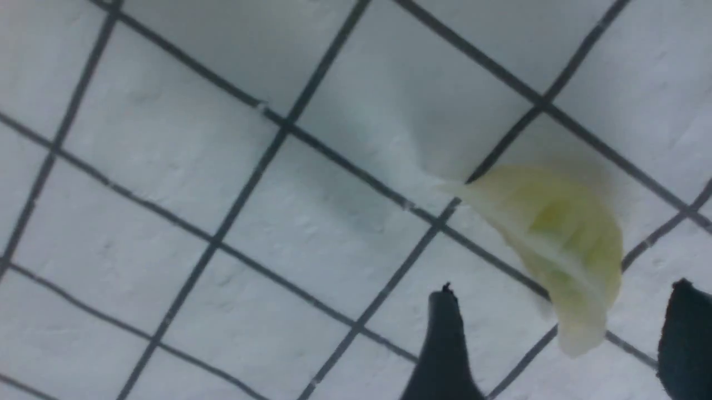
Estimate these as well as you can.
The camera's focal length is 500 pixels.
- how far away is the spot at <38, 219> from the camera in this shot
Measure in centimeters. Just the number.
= 14.6
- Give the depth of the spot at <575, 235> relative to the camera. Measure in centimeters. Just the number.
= 13.1
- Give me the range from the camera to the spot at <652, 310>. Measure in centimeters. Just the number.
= 14.5
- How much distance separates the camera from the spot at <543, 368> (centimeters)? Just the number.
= 15.5
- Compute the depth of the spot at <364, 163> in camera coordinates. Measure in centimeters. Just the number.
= 13.3
